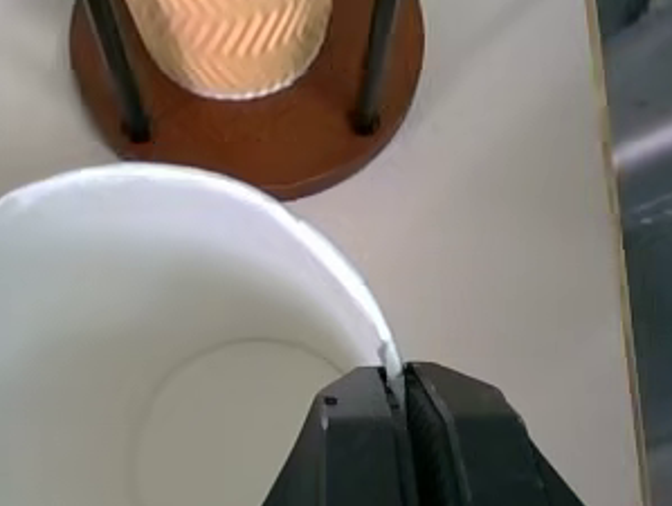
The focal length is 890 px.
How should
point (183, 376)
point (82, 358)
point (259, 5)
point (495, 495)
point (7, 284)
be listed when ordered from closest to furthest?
point (495, 495)
point (7, 284)
point (82, 358)
point (183, 376)
point (259, 5)

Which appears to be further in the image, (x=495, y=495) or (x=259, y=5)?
(x=259, y=5)

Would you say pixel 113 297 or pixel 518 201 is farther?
pixel 518 201

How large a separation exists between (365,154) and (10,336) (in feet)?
0.511

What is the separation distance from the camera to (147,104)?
26.2 centimetres

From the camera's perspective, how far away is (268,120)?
10.36 inches

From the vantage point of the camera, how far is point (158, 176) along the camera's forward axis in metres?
0.107

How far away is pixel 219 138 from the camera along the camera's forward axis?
0.854ft

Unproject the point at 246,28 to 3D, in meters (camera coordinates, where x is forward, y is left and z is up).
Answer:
(0.223, 0.022, 0.055)

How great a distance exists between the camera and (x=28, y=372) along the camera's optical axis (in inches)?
5.09

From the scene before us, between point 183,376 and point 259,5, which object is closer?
point 183,376

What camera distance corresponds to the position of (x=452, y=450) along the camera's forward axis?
0.072 metres

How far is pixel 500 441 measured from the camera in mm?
73

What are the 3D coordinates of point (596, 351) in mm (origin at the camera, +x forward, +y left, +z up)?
(258, -75, -29)

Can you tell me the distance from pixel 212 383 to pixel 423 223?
0.366 feet

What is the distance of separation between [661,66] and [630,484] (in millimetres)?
239

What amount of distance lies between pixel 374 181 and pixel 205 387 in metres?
0.115

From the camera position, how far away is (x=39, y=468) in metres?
0.138

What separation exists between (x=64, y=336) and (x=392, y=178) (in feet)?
0.510

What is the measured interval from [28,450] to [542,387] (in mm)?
160

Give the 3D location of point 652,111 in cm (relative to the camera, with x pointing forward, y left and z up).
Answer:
(41.7, -14.5, 6.4)

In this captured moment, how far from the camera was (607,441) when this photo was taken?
249 mm

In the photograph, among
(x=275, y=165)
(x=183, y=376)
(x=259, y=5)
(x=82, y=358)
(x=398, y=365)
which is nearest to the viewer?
(x=398, y=365)
